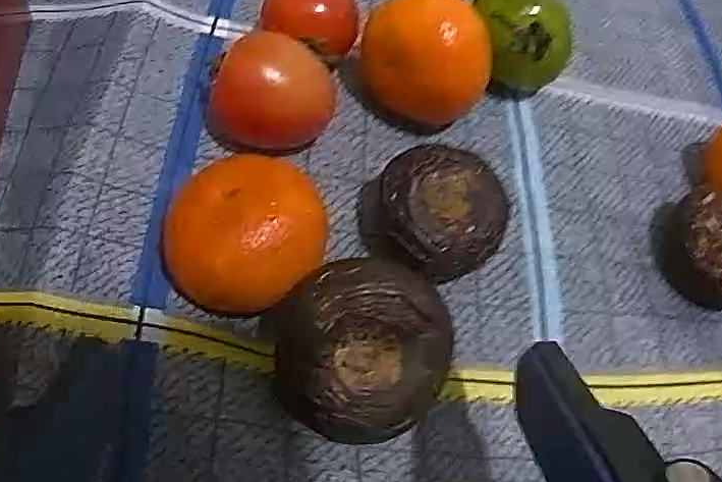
* **width of the dark brown wrinkled fruit located at (362, 337):** 4cm.
* **the green tomato located at (531, 34) z-depth:** 18cm.
* **deeper object, the dark brown round fruit located at (718, 251) vs the dark brown wrinkled fruit located at (362, 337):** The dark brown round fruit.
